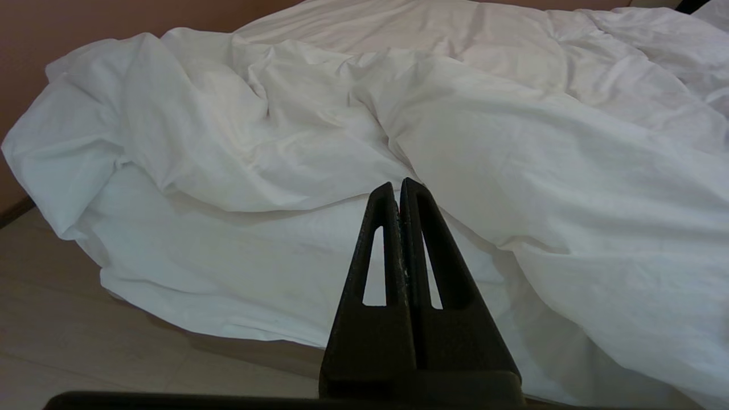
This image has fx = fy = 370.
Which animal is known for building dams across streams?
The beaver

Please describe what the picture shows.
The picture shows a black two-fingered gripper pointing towards a bed covered with crumpled white bedding, part of which hangs down near a pale floor.

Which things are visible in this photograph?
Rumpled white bedding, a pale floor, a reddish-brown wall and a black gripper are visible.

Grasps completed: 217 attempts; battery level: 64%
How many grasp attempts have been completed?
217 attempts

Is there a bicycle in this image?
No, there is no bicycle in the image.

Work out how far the rumpled duvet at <512, 148> is from the camera's viewpoint. Use a full sentence.
The distance from the camera to the rumpled duvet at <512, 148> is 0.438 m.

Measure how far the point at <82, 159> and the rumpled duvet at <512, 148> are from each other. Use a full sentence.
The real-world distance between the point at <82, 159> and the rumpled duvet at <512, 148> is approximately 0.633 m.

i need the depth for the point at <247, 100>
Use a full sentence.
From the viewpoint of this photo, the point at <247, 100> is 0.544 m away.

